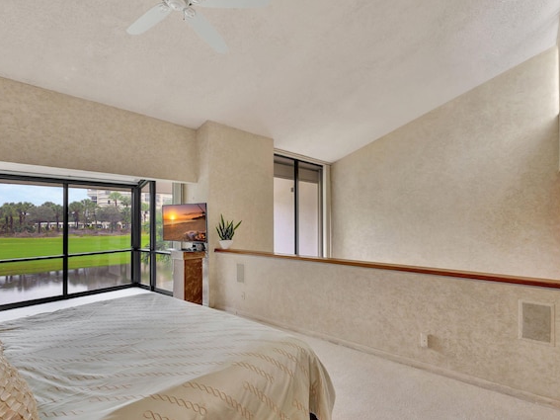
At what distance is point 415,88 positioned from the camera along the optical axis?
453cm

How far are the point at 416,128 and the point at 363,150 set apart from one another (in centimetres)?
111

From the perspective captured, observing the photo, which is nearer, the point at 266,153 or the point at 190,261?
the point at 190,261

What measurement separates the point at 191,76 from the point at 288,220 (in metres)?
3.56

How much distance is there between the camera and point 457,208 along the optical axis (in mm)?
5167

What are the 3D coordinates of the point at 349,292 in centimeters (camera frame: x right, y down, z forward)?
(71, 84, 309)

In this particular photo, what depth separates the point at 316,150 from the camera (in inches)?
238

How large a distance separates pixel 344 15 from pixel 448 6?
115cm

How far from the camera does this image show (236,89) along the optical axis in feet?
12.6

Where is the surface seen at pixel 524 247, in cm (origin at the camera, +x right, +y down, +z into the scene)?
(377, 58, 454)

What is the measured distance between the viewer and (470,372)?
7.88ft

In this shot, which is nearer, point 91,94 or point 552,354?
point 552,354

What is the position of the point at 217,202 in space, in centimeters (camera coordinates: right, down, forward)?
(-93, -12, 456)

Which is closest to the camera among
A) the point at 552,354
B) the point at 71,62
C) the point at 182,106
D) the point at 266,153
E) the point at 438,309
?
the point at 552,354

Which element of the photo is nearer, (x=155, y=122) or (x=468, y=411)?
(x=468, y=411)

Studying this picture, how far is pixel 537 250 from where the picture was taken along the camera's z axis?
4.45 metres

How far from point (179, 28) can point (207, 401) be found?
3041 millimetres

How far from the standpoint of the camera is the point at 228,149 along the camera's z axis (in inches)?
186

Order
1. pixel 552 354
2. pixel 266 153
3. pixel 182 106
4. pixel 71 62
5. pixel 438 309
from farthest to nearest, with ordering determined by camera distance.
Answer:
pixel 266 153, pixel 182 106, pixel 71 62, pixel 438 309, pixel 552 354

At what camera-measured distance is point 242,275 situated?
421 cm

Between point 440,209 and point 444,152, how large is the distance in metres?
1.00

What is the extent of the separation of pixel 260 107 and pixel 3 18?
8.68ft

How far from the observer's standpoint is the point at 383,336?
112 inches
